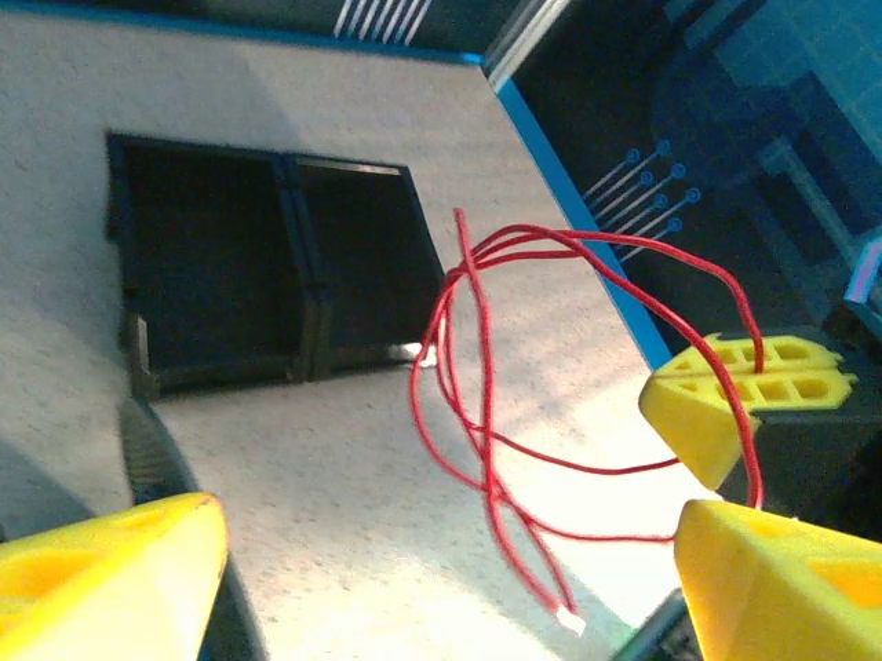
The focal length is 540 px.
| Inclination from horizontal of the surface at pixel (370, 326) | 1° |
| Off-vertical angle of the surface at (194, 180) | 0° |
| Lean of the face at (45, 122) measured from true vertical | 90° |
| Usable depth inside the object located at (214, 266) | 7.5 cm |
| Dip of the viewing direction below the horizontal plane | 49° |
